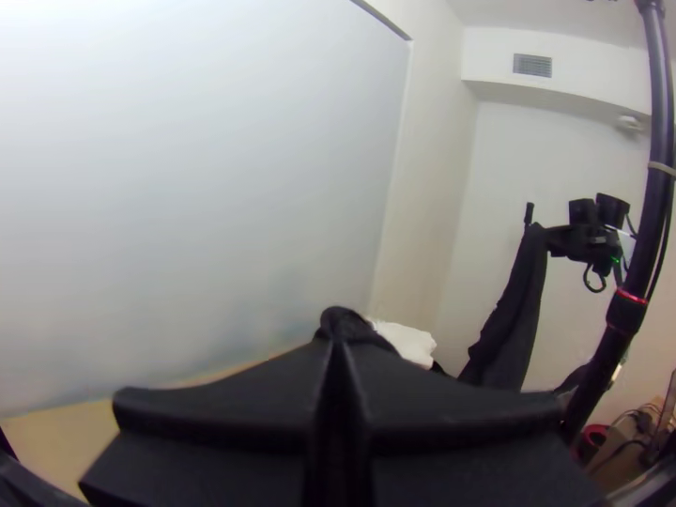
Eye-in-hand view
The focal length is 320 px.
Work out how far pixel (430,20) is from the camera's viewpoint. Report lengths in cm. Reply in plain English.

Pixel (430,20) sits about 118.3 cm away.

Work out how far pixel (405,353) is from the camera's viewpoint. Report lengths in cm. Reply in plain English.

Pixel (405,353) sits about 87.8 cm away.

Work out how far pixel (561,63) is from the camera's viewpoint. Report lengths in cm. Reply in plain English.

Pixel (561,63) sits about 113.7 cm away.

Work out how far pixel (419,53) is from the camera's viewpoint. Report lengths in cm. Reply in plain English.

Pixel (419,53) sits about 118.2 cm away.

Work out how far pixel (566,132) is from the camera's viewpoint. Report lengths in cm. Reply in plain English.

Pixel (566,132) sits about 139.0 cm away.

Work out how far pixel (207,270) is from the camera's viewpoint. Report lengths in cm. Reply in plain English.

Pixel (207,270) sits about 79.6 cm away.

How far is pixel (587,351) from me, looking through this camera? Report lengths in cm. Reply in plain English.

141.3 cm or so.

